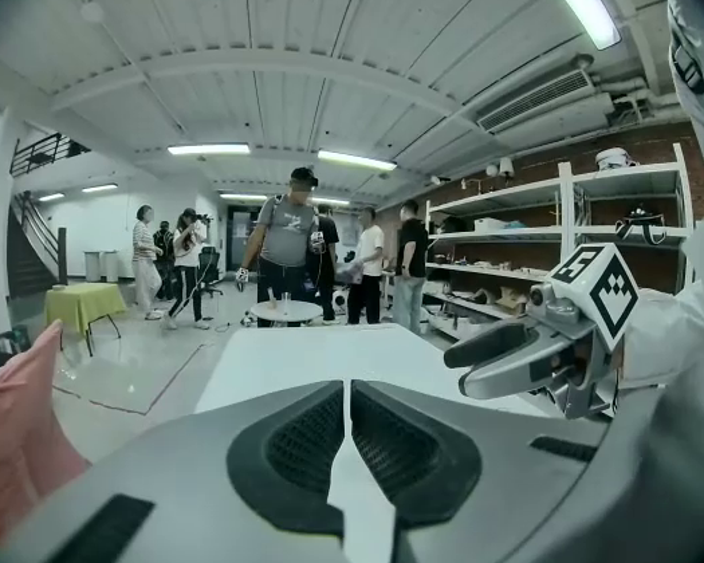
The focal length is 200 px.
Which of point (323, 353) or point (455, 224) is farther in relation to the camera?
point (455, 224)

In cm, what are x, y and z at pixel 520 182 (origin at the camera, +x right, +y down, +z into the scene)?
(237.2, -136.6, 221.5)

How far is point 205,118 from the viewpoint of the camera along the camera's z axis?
80.16 inches

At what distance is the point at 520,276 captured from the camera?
1.78 metres

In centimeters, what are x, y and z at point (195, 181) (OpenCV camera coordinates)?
(-370.0, -237.1, 377.6)

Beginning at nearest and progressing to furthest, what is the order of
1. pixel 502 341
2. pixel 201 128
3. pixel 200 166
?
1. pixel 502 341
2. pixel 201 128
3. pixel 200 166

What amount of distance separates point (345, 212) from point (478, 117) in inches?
149.41

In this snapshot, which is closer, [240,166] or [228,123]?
[228,123]

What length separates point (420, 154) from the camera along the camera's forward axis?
10.808ft

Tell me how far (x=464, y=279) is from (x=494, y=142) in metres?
2.20

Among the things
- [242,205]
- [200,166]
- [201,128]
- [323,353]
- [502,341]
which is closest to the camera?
[502,341]

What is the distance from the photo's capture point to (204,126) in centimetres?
220.9

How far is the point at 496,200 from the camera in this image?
2.17 meters

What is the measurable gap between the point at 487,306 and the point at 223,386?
271.4 centimetres

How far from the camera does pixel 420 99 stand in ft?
5.55

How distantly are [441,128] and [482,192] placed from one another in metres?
1.03

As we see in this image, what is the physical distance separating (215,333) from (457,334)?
10.785 ft

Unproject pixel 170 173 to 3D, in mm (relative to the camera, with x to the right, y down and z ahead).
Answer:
(-4273, -2564, 3467)

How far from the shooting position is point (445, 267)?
9.337ft

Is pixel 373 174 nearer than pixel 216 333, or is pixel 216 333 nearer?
pixel 216 333

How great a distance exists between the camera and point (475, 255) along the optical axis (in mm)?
3006

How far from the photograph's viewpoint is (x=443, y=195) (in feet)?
12.29

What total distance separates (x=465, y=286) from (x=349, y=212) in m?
3.53
